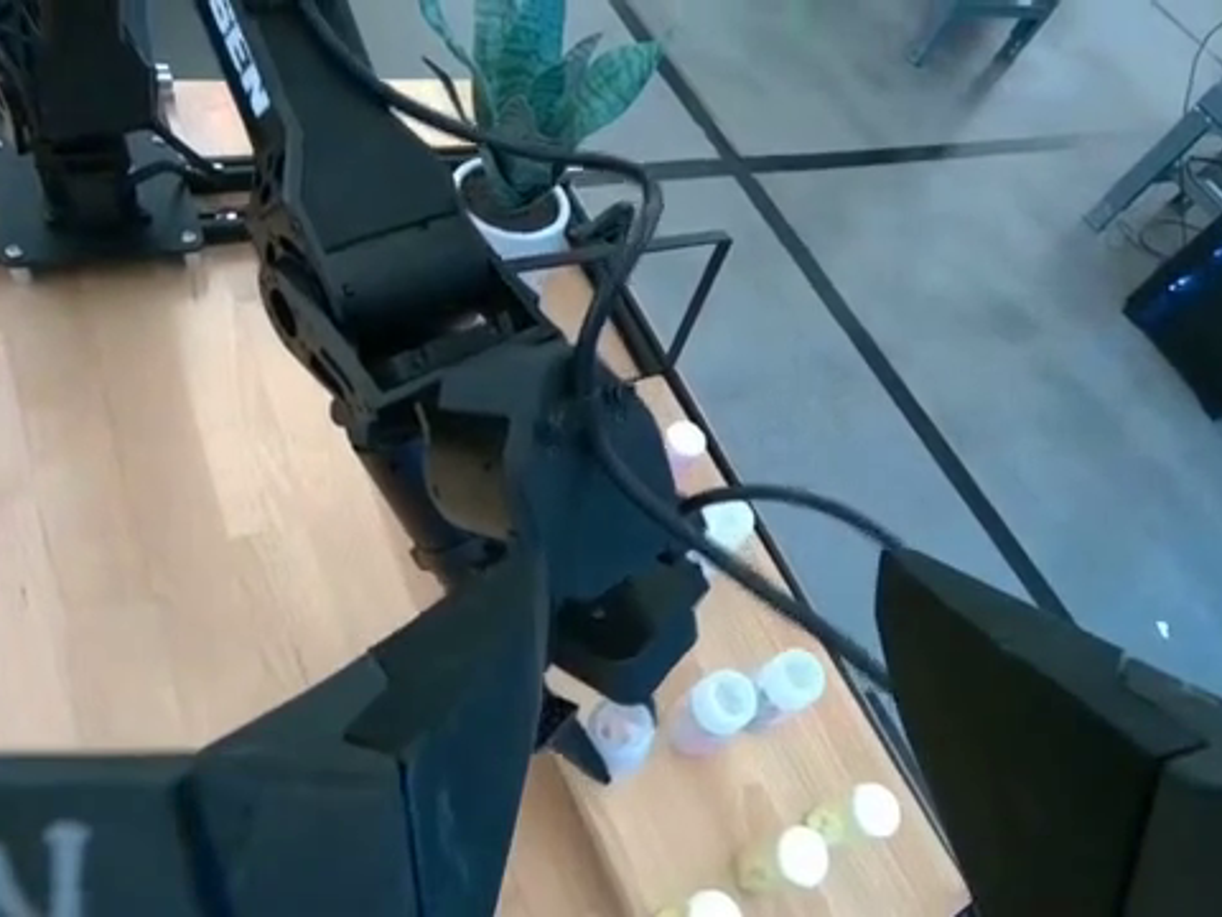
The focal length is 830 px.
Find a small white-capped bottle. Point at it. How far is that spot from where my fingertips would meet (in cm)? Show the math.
Where the fingertips would meet: pixel (699, 589), depth ≈ 10.9 cm
Small white-capped bottle: pixel (619, 727), depth ≈ 39.7 cm
Ahead = object depth − fingertip depth = 39.7 − 10.9 = 28.8 cm
Right of the fingertips ≈ -1.0 cm
Down from the fingertips ≈ 11.6 cm
Total distance = √(ahead² + right² + down²) = √(28.8² + (-1.0)² + 11.6²) = 31.1 cm
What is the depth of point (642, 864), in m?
0.443
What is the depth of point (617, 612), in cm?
30.4
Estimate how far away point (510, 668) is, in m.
0.089
